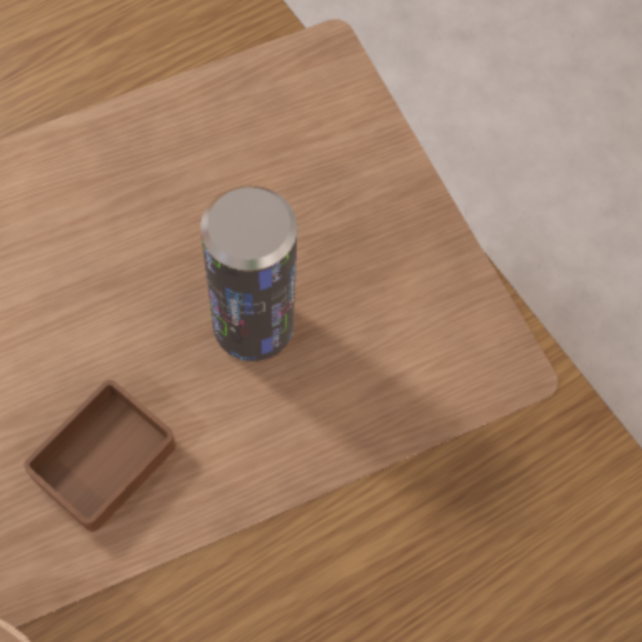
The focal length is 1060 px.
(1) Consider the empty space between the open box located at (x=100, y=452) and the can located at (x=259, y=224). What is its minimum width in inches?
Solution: 2.6 inches
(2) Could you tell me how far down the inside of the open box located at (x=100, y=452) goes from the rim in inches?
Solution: 0.7 inches
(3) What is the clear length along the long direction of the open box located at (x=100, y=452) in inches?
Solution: 2.8 inches
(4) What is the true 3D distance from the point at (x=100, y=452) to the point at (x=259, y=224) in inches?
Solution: 7.4 inches
